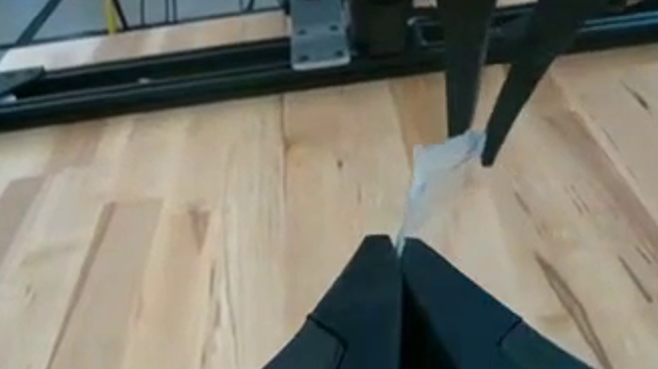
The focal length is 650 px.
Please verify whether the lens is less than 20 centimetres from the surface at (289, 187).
No.

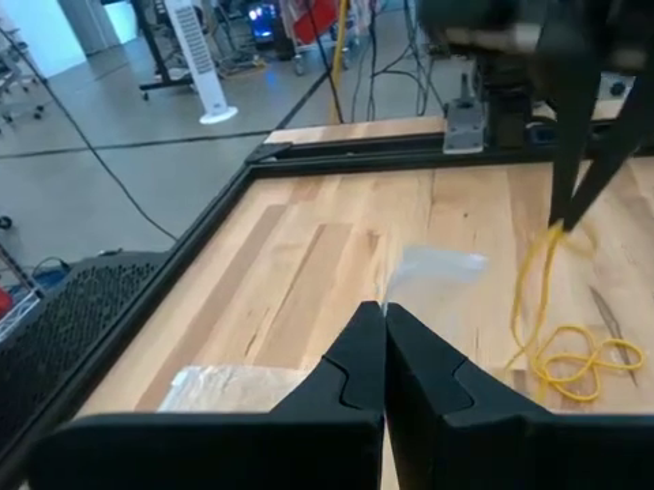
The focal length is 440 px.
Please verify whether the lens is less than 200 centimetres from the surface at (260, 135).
No.

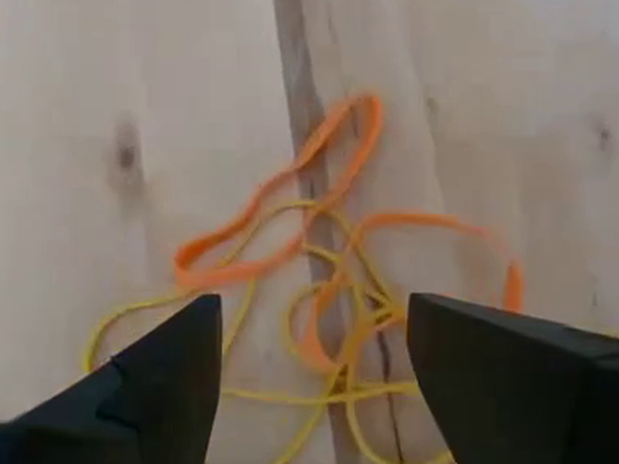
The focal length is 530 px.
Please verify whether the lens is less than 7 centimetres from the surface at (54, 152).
No.

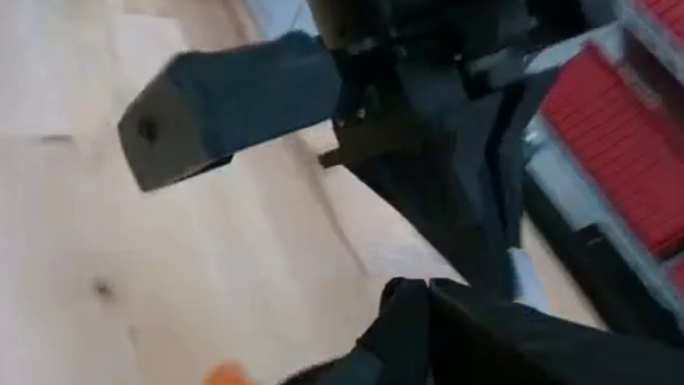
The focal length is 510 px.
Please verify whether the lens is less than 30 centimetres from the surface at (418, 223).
Yes.

